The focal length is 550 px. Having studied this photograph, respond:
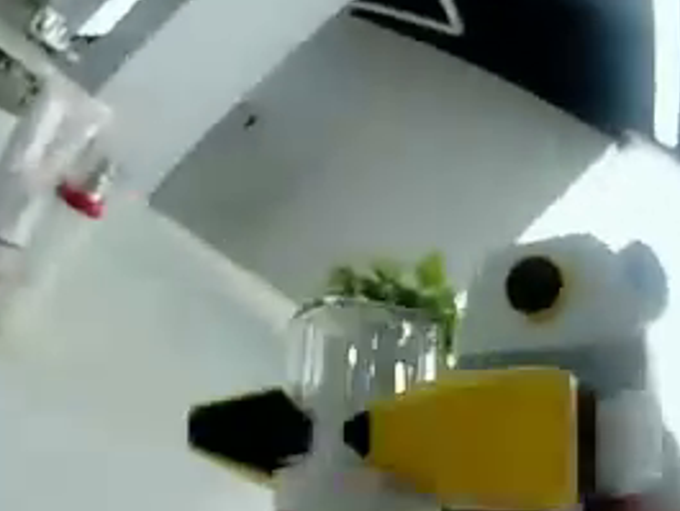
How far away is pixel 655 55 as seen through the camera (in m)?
1.936

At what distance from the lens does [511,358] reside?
0.180 meters

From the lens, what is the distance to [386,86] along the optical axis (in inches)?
135.59

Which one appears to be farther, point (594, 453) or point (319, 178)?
point (319, 178)

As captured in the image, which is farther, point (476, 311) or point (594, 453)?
point (476, 311)

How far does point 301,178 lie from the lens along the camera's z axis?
332.3 centimetres

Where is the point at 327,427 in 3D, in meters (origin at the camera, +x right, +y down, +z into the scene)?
(-0.002, 0.031, 0.094)

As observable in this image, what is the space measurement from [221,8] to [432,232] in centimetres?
163.9

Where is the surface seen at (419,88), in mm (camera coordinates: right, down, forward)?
(495, -1083, 3347)

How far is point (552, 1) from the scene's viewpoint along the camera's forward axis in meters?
2.649

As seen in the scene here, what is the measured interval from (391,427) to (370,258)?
2.870 metres

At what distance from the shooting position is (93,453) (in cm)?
33.5

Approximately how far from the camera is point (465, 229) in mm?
2836

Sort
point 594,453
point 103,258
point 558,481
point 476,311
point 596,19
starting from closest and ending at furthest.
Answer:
1. point 558,481
2. point 594,453
3. point 476,311
4. point 103,258
5. point 596,19

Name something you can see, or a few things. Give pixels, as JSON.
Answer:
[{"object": "clear cap", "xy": [352, 368]}]

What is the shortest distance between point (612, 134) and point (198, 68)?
2267 millimetres

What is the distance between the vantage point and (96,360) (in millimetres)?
452

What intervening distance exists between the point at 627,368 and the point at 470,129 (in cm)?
310.8
